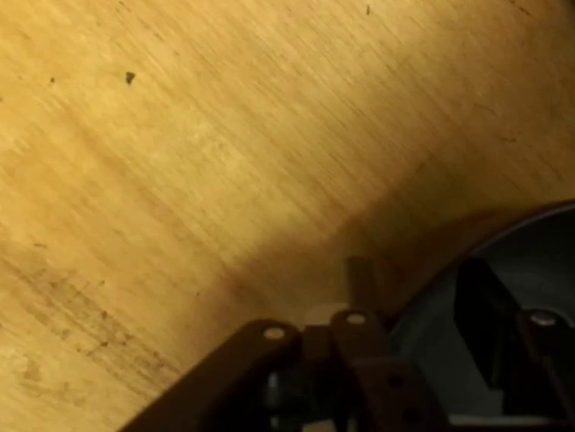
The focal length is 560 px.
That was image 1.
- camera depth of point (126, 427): 0.09 m
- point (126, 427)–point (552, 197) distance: 0.20 m
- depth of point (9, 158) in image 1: 0.22 m
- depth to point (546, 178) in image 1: 0.23 m
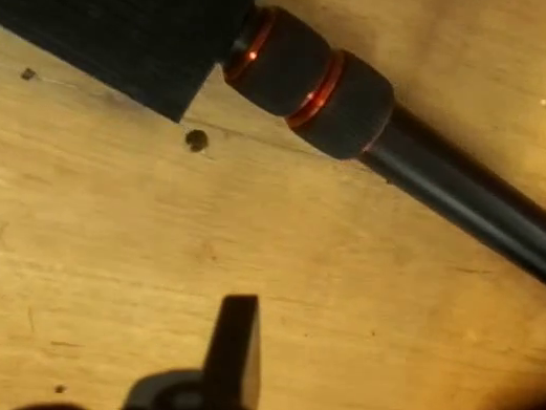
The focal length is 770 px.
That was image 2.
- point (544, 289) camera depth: 0.39 m
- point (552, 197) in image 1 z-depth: 0.23 m
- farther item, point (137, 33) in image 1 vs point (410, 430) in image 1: point (137, 33) in image 1
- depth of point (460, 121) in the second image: 0.34 m
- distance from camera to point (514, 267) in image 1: 0.22 m
